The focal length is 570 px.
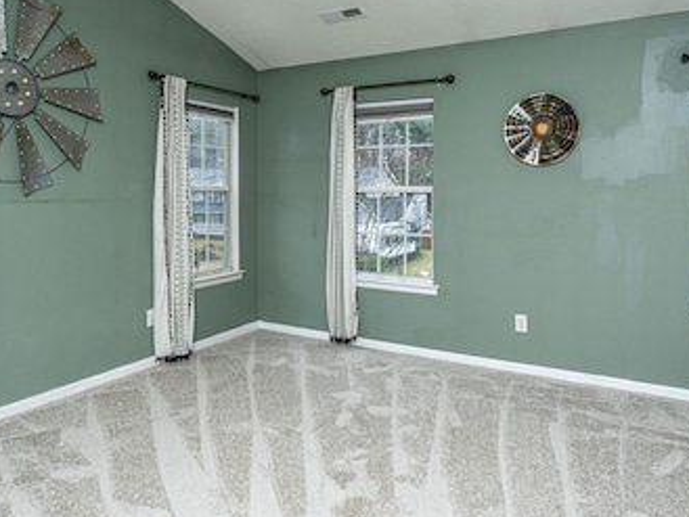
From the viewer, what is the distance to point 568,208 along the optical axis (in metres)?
3.95

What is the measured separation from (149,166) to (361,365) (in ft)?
6.90

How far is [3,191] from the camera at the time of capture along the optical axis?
3136mm

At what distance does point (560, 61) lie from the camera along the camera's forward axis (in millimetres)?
3870

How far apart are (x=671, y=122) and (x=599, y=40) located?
0.69 m

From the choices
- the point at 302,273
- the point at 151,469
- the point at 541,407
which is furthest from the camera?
the point at 302,273

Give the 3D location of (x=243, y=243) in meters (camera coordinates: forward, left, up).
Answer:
(5.04, 0.90, 0.14)

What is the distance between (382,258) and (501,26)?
78.3 inches

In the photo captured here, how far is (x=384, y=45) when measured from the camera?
4.35 m

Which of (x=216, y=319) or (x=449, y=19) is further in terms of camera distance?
(x=216, y=319)

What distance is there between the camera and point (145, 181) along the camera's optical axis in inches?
156

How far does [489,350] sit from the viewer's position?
14.1 feet

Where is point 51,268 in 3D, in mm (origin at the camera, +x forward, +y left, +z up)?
(3434, 1803, -56)

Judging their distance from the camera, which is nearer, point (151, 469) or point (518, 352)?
point (151, 469)

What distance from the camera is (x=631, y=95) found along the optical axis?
145 inches

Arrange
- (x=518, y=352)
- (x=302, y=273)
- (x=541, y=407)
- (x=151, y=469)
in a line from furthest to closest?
(x=302, y=273), (x=518, y=352), (x=541, y=407), (x=151, y=469)

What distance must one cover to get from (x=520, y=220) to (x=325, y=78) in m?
1.98

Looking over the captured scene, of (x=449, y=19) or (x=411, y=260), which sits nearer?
(x=449, y=19)

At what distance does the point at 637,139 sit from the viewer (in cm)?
370

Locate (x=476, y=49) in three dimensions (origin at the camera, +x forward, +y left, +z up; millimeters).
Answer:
(4122, -951, 1535)

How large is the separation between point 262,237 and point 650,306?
3.08 metres

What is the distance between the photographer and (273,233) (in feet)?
16.9

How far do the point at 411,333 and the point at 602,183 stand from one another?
1.77 metres
